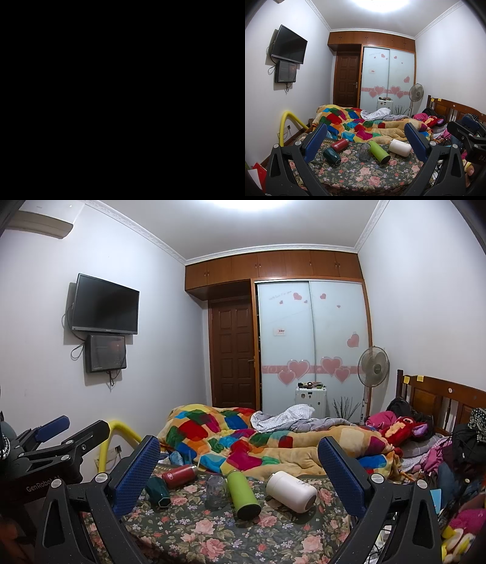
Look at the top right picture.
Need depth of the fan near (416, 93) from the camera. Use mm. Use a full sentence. The estimated depth of the fan near (416, 93) from the camera is 1878 millimetres.
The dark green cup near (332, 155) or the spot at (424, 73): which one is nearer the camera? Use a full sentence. The dark green cup near (332, 155) and the spot at (424, 73) differ in depth, and the closer of them is the dark green cup near (332, 155).
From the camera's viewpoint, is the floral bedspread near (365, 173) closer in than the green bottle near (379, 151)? Yes
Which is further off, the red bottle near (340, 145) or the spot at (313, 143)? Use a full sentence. Of the two, the red bottle near (340, 145) and the spot at (313, 143), the farther is the red bottle near (340, 145).
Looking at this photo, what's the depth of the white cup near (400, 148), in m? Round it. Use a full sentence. Along the camera's viewing axis, the white cup near (400, 148) is 0.46 metres out.
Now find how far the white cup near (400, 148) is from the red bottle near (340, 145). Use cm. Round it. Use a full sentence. The vector from the red bottle near (340, 145) to the white cup near (400, 148) has a length of 36 centimetres.
